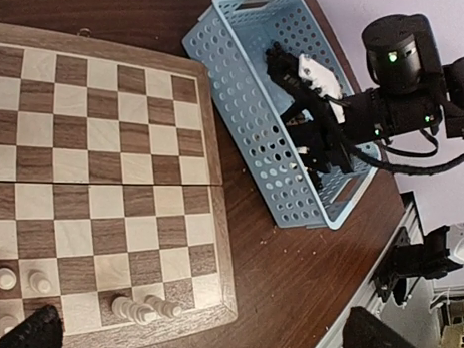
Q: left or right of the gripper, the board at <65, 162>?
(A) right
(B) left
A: (B) left
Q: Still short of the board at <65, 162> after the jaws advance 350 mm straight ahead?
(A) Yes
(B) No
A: (B) No
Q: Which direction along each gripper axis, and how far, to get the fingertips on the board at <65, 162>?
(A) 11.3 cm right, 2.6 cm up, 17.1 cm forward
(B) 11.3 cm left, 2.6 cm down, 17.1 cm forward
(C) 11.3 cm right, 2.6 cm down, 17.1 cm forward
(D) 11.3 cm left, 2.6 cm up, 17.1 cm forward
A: (B) 11.3 cm left, 2.6 cm down, 17.1 cm forward
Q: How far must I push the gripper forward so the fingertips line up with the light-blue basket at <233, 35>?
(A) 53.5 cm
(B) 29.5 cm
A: (B) 29.5 cm
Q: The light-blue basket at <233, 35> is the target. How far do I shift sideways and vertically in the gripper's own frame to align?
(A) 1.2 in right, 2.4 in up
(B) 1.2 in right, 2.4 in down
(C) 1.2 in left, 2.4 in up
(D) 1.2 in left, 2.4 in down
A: (A) 1.2 in right, 2.4 in up
